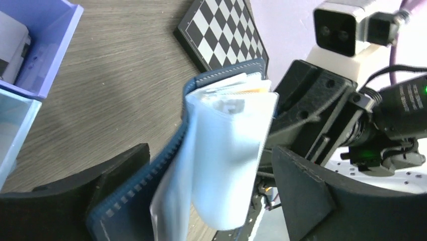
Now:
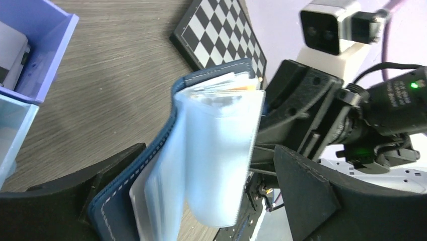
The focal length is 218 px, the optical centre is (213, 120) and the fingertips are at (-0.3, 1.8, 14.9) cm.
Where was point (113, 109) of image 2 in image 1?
[115, 105]
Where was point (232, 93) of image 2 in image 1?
[244, 95]
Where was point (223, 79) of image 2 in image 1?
[235, 80]
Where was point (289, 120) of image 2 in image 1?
[300, 123]
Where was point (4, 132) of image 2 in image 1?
[4, 128]
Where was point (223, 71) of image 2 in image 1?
[235, 72]
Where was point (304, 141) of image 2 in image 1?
[314, 145]
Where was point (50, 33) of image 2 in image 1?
[52, 24]
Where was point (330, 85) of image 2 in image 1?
[345, 88]
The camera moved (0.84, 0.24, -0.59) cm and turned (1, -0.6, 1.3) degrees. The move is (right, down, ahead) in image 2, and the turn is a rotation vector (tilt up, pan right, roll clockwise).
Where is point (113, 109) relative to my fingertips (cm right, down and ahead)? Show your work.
Match in image 1: (115, 105)
Lens distortion: small
With the camera's turn undone = (115, 105) rotated by (-1, 0.6, -1.3) degrees = (118, 111)
Parallax in x = 118 − 113 = 5 px, too small to triangulate
Depth ≈ 25.9 cm
Right of the camera ≈ -12.0 cm
Down from the camera ≈ -1.4 cm
Offset = (right, down, depth) − fingertips = (-12.0, -1.4, 25.9) − (-0.3, 1.8, 14.9) = (-11.7, -3.2, 11.0) cm
Between the fingers? no
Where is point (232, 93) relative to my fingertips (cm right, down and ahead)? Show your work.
Match in image 1: (244, 95)
Lens distortion: small
With the camera's turn undone = (244, 95) rotated by (-1, 0.6, -1.3) degrees = (246, 98)
Parallax in x = 246 − 232 = 14 px
Pixels from centre = 246 − 213 = 33 px
Depth = (focal length × move right − pixels from centre × move ahead) / parallax = (218 × 0.84 − 33 × (-0.59)) / 14 = (183.12 − (-19.47)) / 14 = 202.59 / 14 = 14.5 cm
Right of the camera = (x − centre x) × depth / focal length = (232 − 213) × 14.5 / 218 = 1.3 cm
Down from the camera = (y − centre y) × depth / focal length = (93 − 120) × 14.5 / 218 = -1.8 cm
Offset = (right, down, depth) − fingertips = (1.3, -1.8, 14.5) − (-0.3, 1.8, 14.9) = (1.6, -3.6, -0.4) cm
Between the fingers? no
